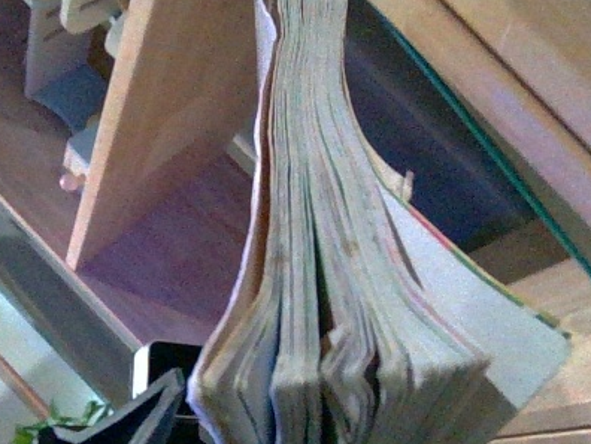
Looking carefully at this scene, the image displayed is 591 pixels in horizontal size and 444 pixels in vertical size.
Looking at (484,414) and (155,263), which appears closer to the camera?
(484,414)

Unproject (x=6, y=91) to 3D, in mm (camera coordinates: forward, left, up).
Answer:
(789, 393, 177)

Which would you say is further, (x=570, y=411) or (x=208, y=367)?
(x=570, y=411)

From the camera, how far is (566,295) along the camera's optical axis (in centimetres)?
45.0

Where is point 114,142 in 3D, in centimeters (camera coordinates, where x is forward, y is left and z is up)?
(48.2, 14.9, 6.5)

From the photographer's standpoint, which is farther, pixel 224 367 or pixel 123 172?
pixel 123 172

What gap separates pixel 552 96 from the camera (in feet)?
0.78

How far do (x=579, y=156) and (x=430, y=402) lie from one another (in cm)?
20.7

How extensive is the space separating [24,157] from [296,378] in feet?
2.58

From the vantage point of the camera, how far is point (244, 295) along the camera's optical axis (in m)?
0.07

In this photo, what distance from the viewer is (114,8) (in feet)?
1.79

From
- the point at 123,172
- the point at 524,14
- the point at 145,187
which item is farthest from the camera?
the point at 145,187

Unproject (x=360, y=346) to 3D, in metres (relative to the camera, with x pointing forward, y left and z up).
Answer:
(0.063, -0.007, -0.013)

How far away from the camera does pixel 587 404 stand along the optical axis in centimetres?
32.3

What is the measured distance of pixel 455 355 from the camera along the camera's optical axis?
6.4cm

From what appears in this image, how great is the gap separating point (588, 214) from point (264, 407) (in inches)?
9.00

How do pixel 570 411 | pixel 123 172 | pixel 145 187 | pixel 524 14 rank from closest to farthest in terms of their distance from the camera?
pixel 524 14 < pixel 570 411 < pixel 123 172 < pixel 145 187

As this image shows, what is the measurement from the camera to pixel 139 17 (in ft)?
1.22

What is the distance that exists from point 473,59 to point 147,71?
0.843 feet

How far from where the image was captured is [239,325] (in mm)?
65

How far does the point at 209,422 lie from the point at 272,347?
0.01m

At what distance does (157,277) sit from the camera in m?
0.72
